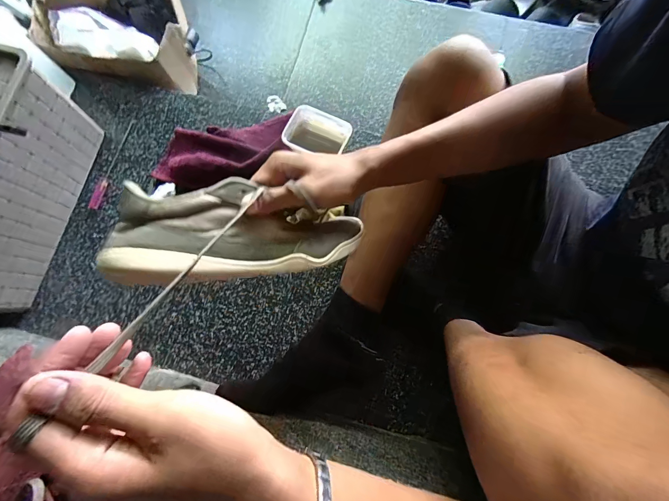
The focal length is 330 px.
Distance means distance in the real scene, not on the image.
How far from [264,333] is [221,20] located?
82.1cm

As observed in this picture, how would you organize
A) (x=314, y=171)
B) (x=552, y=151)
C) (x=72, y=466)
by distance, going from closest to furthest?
(x=72, y=466) < (x=314, y=171) < (x=552, y=151)

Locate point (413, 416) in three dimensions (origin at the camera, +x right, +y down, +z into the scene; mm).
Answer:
(123, 258, 513)

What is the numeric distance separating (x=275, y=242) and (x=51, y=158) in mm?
475

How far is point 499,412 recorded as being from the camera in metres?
0.207

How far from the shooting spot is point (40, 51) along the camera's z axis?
0.587m

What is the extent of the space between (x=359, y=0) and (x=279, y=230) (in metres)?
0.874

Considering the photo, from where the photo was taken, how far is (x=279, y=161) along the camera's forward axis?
0.322 metres

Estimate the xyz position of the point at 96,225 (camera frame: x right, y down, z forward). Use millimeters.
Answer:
(-434, -45, 603)

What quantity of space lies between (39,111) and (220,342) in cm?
44.6

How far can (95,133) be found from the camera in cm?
61.0

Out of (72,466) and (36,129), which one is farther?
(36,129)

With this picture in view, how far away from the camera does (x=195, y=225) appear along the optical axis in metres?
0.303

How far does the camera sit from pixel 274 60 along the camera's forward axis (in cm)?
84.9

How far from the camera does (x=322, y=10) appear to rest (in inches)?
34.90

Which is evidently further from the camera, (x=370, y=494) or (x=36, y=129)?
(x=36, y=129)

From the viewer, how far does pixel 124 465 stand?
155 millimetres

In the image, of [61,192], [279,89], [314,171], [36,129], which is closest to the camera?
[314,171]

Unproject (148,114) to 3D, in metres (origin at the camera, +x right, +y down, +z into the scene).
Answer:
(-0.363, -0.266, 0.647)

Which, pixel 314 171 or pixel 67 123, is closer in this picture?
pixel 314 171

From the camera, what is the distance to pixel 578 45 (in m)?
0.819

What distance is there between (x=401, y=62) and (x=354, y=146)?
1.258 feet

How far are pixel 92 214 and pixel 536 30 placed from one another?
1.100m
